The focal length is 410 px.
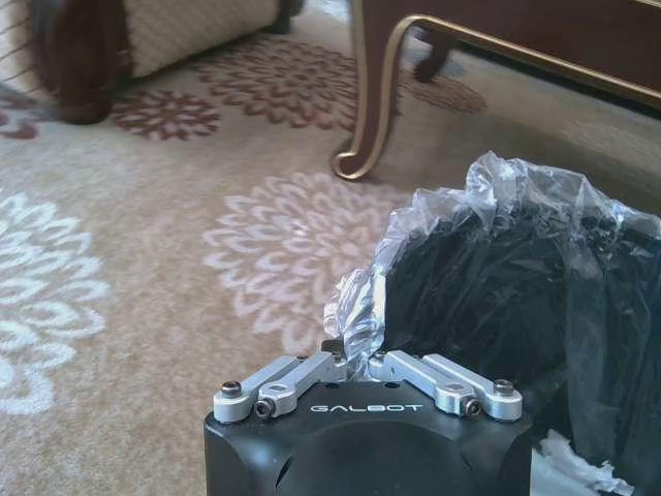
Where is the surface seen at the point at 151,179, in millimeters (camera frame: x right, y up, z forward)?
(-310, 127, 697)

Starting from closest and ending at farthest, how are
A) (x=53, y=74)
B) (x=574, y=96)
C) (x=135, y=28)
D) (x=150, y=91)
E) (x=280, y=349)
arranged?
(x=280, y=349)
(x=53, y=74)
(x=135, y=28)
(x=150, y=91)
(x=574, y=96)

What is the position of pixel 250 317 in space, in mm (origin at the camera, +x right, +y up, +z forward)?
(-107, -85, 537)

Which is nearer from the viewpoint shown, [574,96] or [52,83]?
[52,83]

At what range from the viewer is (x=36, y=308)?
1.588ft

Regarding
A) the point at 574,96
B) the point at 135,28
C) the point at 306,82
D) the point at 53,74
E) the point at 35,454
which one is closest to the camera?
the point at 35,454

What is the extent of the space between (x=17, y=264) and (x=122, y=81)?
45.4 cm

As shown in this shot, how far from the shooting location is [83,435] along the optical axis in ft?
1.308

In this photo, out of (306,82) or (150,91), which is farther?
(306,82)

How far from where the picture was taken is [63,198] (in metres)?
0.620

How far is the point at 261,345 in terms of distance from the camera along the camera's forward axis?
20.15 inches

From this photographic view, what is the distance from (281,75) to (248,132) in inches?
13.19

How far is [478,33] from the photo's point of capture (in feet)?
1.908

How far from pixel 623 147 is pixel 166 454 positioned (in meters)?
1.481

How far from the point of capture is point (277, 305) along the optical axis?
0.562 m

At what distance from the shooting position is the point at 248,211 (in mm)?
688

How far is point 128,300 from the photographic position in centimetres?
51.9

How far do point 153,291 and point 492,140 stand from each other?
0.947 metres

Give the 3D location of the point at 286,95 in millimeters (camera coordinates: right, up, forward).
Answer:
(-115, 402, 1035)

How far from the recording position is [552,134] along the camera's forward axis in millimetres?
1213

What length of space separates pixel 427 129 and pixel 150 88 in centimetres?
67.7

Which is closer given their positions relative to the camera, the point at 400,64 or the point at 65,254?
the point at 65,254

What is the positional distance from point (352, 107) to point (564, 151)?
24.30 inches
